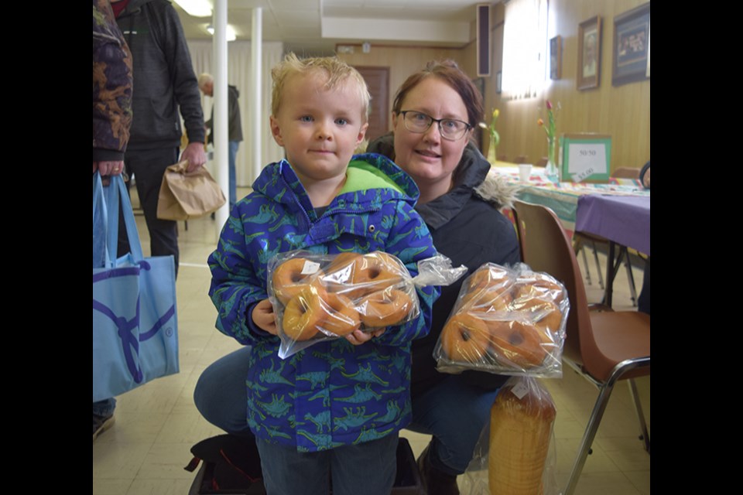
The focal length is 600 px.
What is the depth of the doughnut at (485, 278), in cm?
120.4
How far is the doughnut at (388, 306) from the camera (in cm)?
97.4
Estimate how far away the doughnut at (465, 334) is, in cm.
107.4
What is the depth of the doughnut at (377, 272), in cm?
100.6
